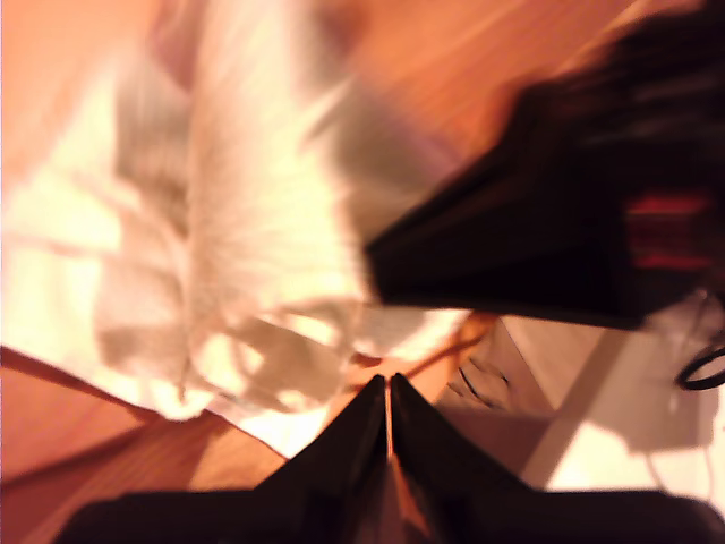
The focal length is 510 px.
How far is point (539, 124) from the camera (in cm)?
14.4
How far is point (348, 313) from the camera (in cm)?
20.8
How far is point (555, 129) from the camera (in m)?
0.128
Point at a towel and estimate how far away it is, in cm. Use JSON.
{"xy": [185, 269], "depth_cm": 17.2}
